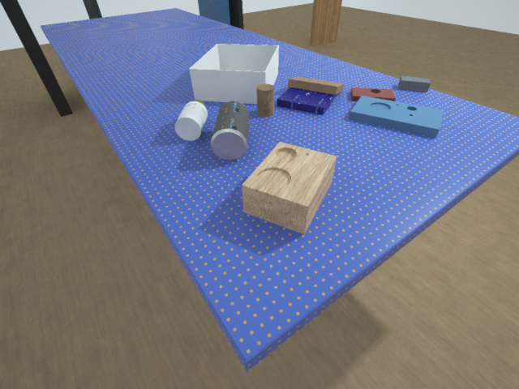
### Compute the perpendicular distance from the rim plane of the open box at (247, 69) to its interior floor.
7.7 centimeters

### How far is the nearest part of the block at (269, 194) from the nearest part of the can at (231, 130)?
6.1 centimeters

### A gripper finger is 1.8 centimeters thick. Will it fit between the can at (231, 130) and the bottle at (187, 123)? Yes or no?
yes

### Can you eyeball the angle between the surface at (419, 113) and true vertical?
88°

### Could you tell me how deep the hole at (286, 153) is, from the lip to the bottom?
0.6 centimeters

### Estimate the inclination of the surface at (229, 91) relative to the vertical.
0°

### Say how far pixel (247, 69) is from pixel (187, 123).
41.9 centimeters

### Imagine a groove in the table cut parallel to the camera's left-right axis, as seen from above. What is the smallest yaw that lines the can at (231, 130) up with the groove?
89°

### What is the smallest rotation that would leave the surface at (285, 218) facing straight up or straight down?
90°

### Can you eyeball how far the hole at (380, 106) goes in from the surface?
0.4 centimeters

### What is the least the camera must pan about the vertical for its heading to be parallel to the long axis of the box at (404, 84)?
70°

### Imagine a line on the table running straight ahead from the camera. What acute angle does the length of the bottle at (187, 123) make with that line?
3°

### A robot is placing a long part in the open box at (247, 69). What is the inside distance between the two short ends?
22.2 centimeters

